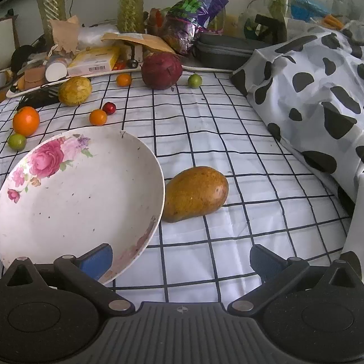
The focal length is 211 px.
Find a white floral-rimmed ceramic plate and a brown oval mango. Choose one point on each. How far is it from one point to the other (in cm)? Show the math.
White floral-rimmed ceramic plate: at (77, 196), depth ≈ 21.5 cm
Brown oval mango: at (195, 193), depth ≈ 19.6 cm
Offset in the image plane ≈ 12.9 cm
Depth offset = 21.5 - 19.6 = 1.9 cm
Straight-line distance = √(offset in the image plane² + depth offset²) = √(12.9² + 1.9²) = 13.0 cm
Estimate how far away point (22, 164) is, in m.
0.207
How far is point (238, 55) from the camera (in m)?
0.357
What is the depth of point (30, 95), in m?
0.337
